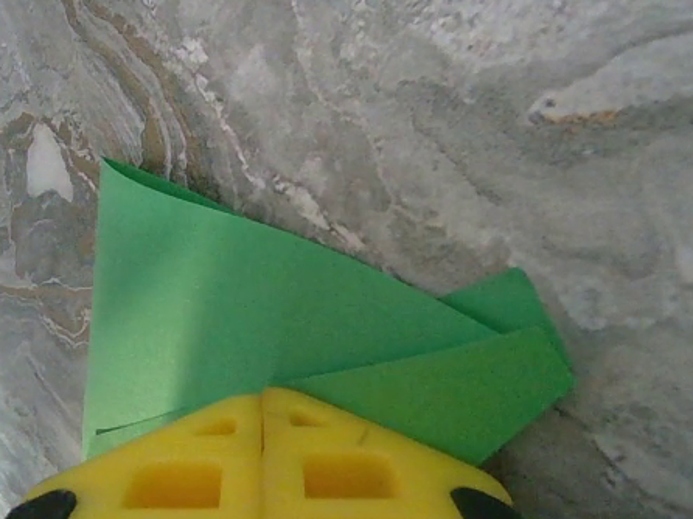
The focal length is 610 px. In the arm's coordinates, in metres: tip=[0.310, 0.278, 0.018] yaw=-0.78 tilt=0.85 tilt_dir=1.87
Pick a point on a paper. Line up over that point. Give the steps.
Paper: at (218, 305)
Spot straight below the gripper: (280, 415)
Gap right in the picture ≈ -0.009 m
Gap up in the picture ≈ 0.018 m
Picture right, in the arm's axes = (cos(yaw), sin(yaw)) = (cos(-0.78), sin(-0.78)) = (0.711, -0.703)
Picture up, in the arm's axes = (-sin(yaw), cos(yaw)) = (0.703, 0.711)
Move = gap right × picture right + gap up × picture up = -0.009 × (0.711, -0.703) + 0.018 × (0.703, 0.711) = (0.006, 0.019) m
Target = tip + move = (0.310, 0.278) + (0.006, 0.019) = (0.316, 0.297) m
Length of the move = √(0.006² + 0.019²) = 0.01992 m
Lined up already (within 0.02 m)? 0.01992 < 0.02, so yes
